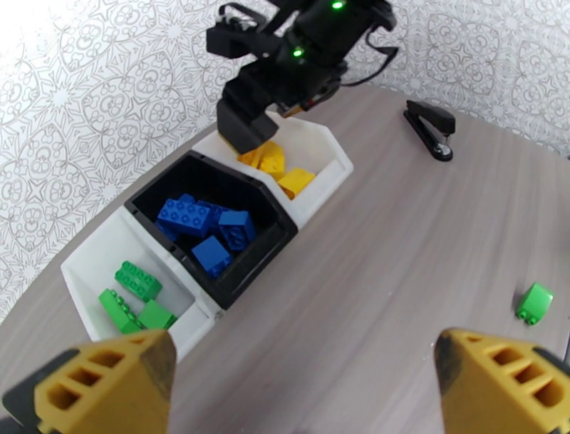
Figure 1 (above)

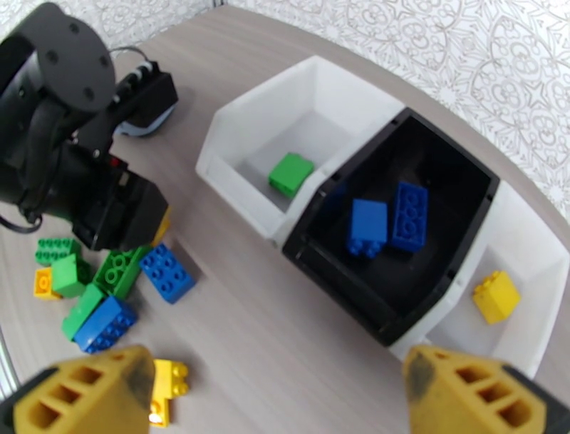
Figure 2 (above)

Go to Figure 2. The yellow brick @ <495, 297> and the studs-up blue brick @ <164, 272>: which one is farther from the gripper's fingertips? The yellow brick
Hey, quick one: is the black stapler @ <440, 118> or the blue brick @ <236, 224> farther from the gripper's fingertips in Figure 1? The black stapler
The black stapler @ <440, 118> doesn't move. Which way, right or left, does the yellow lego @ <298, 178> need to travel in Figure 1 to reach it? Right
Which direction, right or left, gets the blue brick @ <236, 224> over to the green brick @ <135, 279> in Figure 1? Left
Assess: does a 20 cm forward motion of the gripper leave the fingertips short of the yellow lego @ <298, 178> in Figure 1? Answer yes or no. Yes
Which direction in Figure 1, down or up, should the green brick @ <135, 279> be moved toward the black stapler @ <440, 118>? Up
